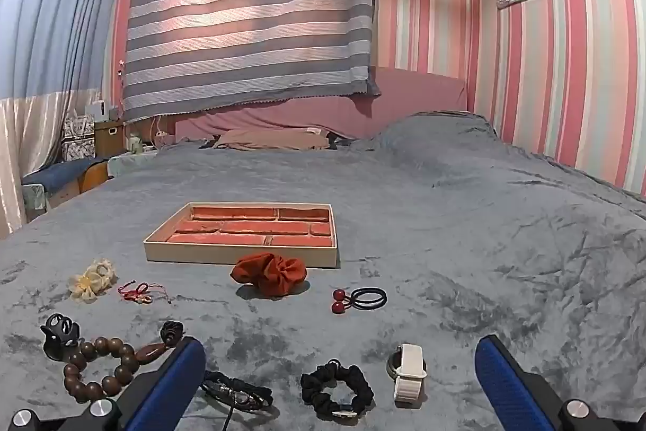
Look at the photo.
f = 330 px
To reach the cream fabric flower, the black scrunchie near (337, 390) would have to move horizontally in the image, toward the left.
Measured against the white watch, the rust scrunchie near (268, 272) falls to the left in the image.
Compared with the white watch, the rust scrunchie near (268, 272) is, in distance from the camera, farther.
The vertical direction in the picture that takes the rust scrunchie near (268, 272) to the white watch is down.
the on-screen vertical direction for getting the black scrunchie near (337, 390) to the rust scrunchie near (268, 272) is up
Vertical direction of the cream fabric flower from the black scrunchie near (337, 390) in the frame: up
